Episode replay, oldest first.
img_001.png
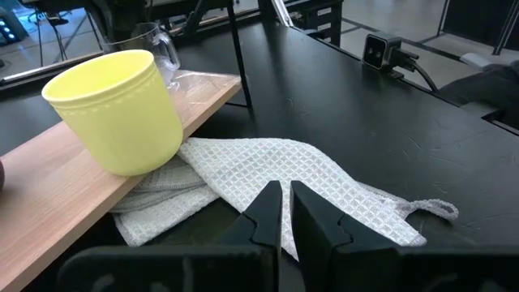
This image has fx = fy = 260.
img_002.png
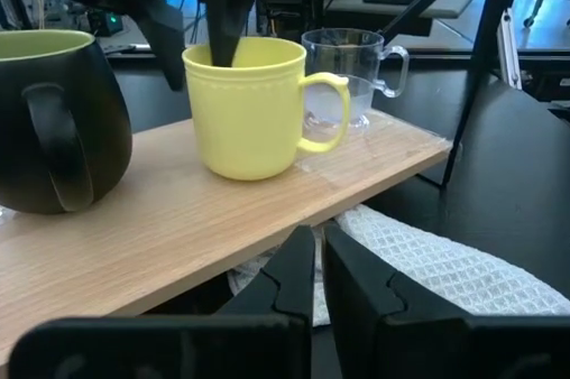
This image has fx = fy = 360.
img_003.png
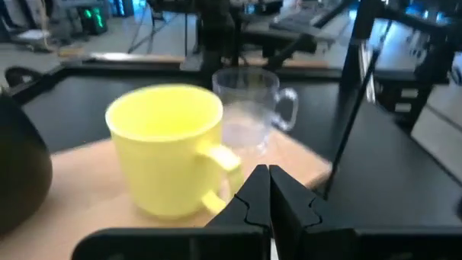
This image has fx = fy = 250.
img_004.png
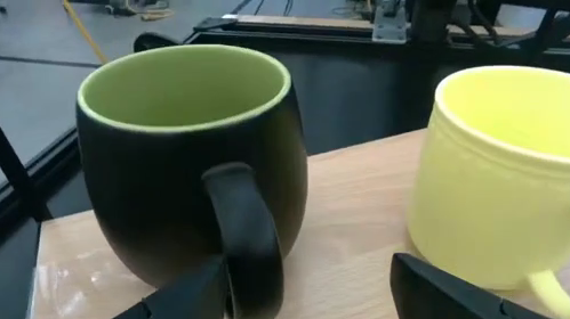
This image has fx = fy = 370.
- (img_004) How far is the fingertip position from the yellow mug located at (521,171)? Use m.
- 0.098 m
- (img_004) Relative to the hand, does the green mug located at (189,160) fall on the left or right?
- left
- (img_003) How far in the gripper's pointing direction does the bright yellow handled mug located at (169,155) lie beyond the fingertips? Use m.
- 0.066 m
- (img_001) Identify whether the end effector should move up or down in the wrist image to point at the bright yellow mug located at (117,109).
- up
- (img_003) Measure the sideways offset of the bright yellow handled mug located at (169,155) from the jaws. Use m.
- 0.066 m left
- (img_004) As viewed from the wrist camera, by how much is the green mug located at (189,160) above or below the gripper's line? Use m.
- 0.028 m up
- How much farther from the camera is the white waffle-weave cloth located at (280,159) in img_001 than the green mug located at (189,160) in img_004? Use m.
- 0.141 m
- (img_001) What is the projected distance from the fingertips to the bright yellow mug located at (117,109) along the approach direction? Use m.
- 0.105 m
